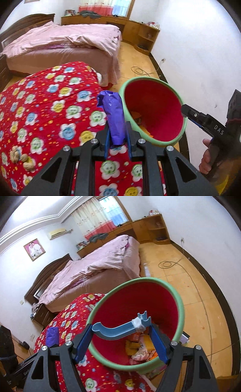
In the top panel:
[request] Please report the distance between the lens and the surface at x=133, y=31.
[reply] 2198 mm from the camera.
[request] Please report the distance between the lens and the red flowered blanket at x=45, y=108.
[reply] 177 mm from the camera.
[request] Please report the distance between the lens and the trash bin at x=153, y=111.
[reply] 411 mm from the camera.
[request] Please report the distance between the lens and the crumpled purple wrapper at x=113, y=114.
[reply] 104 mm from the camera.
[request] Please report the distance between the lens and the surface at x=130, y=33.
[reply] 2270 mm from the camera.
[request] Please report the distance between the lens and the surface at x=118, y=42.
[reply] 999 mm from the camera.
